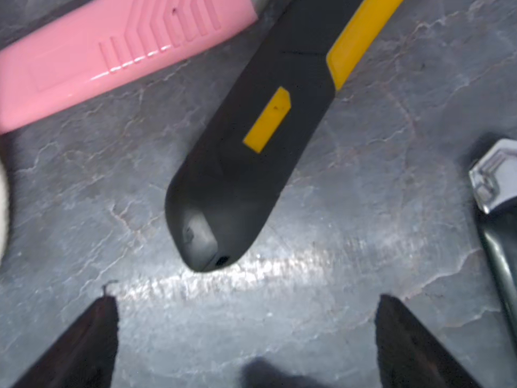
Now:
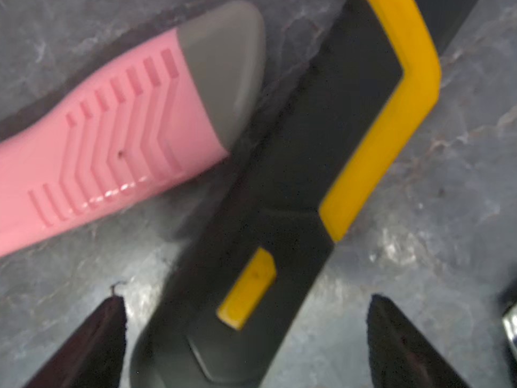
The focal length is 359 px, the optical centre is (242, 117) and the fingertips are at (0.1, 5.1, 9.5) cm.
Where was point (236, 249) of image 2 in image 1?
[260, 90]
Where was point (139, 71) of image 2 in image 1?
out of view
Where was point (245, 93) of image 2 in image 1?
out of view
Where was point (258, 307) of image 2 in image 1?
[276, 134]
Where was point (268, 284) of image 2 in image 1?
[285, 115]
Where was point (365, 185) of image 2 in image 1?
[362, 41]
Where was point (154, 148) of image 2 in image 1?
[200, 7]
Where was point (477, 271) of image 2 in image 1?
[451, 136]
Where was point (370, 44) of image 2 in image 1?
out of view
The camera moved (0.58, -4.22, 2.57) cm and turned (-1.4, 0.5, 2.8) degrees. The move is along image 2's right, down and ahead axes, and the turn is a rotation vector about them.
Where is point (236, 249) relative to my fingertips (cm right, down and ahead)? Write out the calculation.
Match in image 1: (260, 90)
Lens distortion: small
Without the rotation = (260, 90) rotated by (1.4, -0.5, -2.8) degrees = (255, 80)
Disparity in y = 80 - 249 = -169 px
Pixels from centre = 80 - 117 = -37 px
Depth = (focal length · move down - pixels from centre · move ahead) / disparity = (359 · (-4.22) - (-37) · 2.57) / (-169) = (-1514.98 - (-95.09)) / (-169) = -1419.89 / (-169) = 8.4 cm
Right of the camera ≈ -0.1 cm
Down from the camera ≈ 2.9 cm
From the fingertips = (right, down, depth) - fingertips = (-0.1, 2.9, 8.4) - (0.1, 5.1, 9.5) = (-0.2, -2.2, -1.1) cm
Would the fingertips close on that exact spot? no
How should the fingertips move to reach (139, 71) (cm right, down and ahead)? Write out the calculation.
Match in image 1: out of view, so can't triangulate
Estimated depth ≈ 8.7 cm
Right of the camera = (x - centre x) · depth / focal length = (139 - 242) · 8.7 / 359 = -2.5 cm
Down from the camera = (y - centre y) · depth / focal length = (71 - 117) · 8.7 / 359 = -1.1 cm
From the fingertips = (right, down, depth) - fingertips = (-2.5, -1.1, 8.7) - (0.1, 5.1, 9.5) = (-2.6, -6.2, -0.8) cm
Would the fingertips close on that exact spot? no
